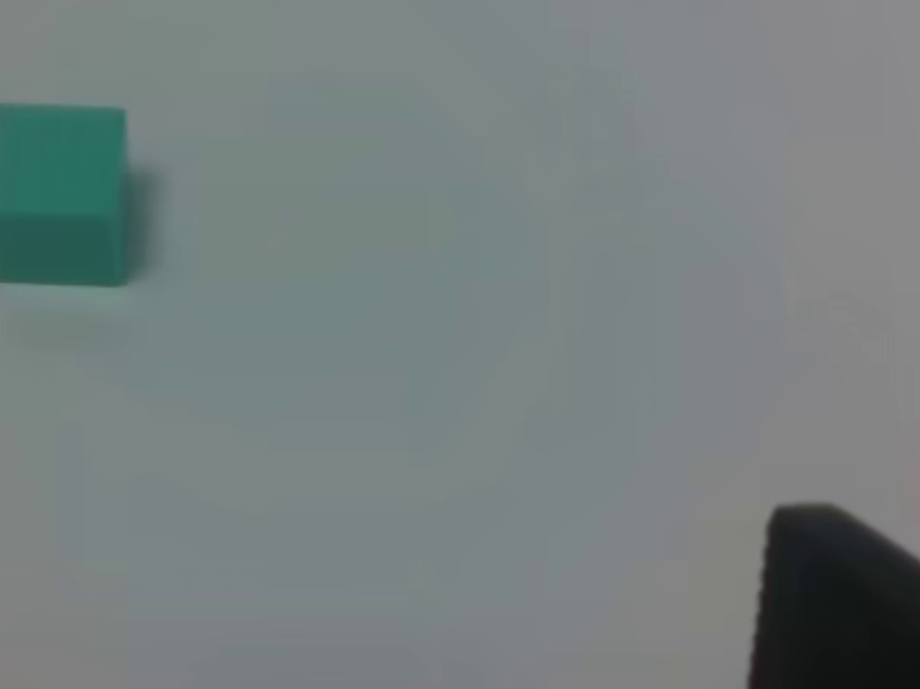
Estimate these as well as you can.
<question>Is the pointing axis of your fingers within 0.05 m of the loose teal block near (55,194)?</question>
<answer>No</answer>
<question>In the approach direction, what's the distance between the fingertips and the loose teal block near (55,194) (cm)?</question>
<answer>25.6 cm</answer>
